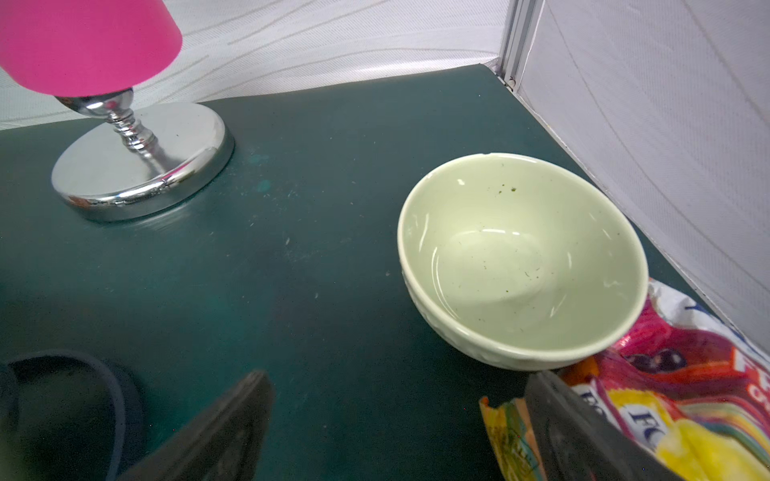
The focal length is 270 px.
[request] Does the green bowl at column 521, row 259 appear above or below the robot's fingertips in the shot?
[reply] Above
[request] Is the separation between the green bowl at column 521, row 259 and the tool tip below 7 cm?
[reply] No
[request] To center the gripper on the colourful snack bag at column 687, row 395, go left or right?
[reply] Right
